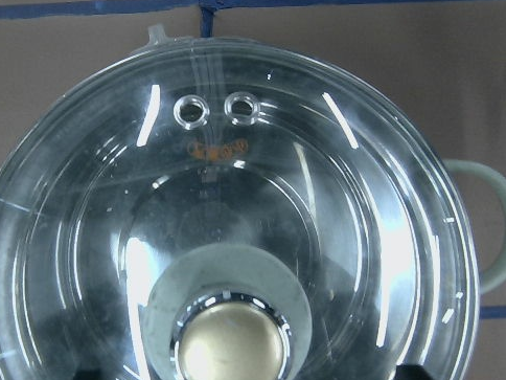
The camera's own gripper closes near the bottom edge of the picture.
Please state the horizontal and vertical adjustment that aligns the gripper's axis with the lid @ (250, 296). Shift 3 millimetres right and 23 millimetres up.
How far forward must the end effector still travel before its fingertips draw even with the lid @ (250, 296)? I'd say 15 millimetres.
